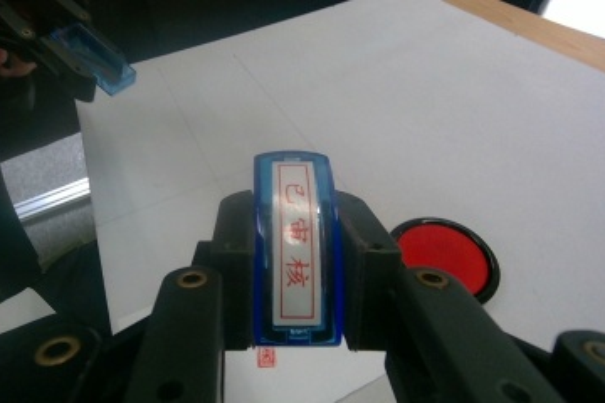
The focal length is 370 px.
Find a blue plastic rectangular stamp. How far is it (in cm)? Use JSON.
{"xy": [298, 247], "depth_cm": 8.5}
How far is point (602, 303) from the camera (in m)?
0.22
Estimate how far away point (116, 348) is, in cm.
6.4
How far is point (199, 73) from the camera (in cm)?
43.8
